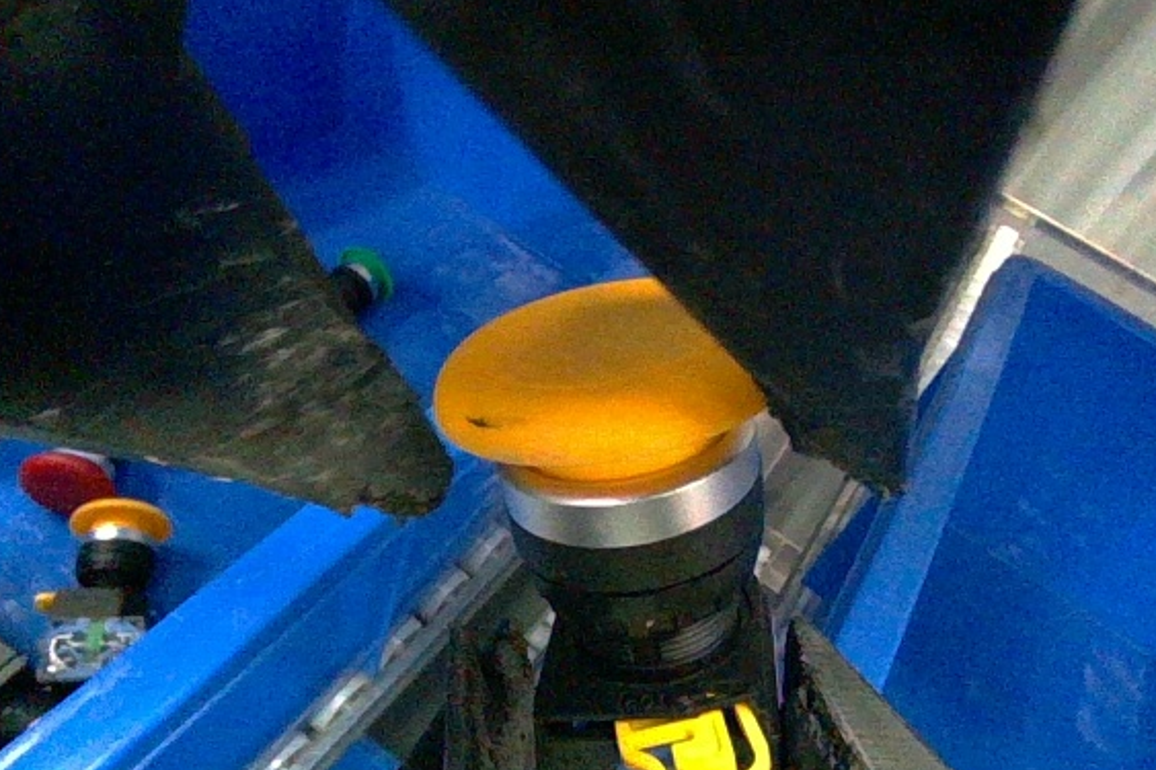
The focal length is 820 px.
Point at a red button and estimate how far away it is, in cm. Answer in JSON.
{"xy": [56, 479], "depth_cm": 33.8}
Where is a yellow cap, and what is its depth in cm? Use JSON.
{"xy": [596, 382], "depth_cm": 7.4}
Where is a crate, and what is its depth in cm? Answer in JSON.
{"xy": [175, 732], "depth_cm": 17.8}
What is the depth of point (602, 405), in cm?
7.2
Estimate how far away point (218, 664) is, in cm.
18.2
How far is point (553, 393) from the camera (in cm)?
7.5
